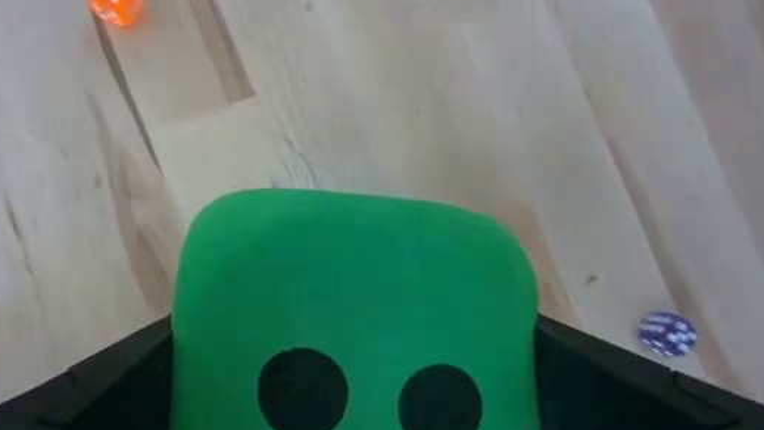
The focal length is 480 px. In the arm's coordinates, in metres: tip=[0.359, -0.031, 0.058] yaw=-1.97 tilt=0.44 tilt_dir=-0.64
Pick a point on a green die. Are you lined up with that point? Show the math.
Green die: at (351, 343)
Going straight down, the gripper lands at: (355, 328)
Offset right in the picture ≈ -0.005 m
Offset up in the picture ≈ -0.001 m
Picture right, in the arm's axes = (cos(yaw), sin(yaw)) = (cos(-1.97), sin(-1.97)) = (-0.389, -0.921)
Picture up, in the arm's axes = (-sin(yaw), cos(yaw)) = (0.921, -0.389)
Move = offset right × picture right + offset up × picture up = -0.005 × (-0.389, -0.921) + (-0.001) × (0.921, -0.389) = (0.001, 0.005) m
Target = tip + move = (0.359, -0.031) + (0.001, 0.005) = (0.360, -0.026) m
Length of the move = √(0.001² + 0.005²) = 0.005 m
Lined up (within 0.02 m)? 0.005 < 0.02, so yes
